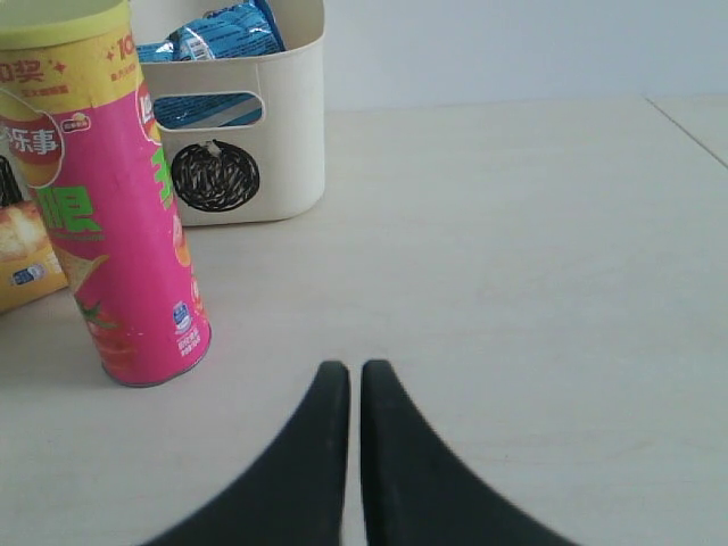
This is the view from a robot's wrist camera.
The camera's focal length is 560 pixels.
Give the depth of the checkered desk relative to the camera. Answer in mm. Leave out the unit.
Not visible
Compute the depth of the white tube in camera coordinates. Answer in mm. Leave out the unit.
No white tube in view
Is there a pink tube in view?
Yes
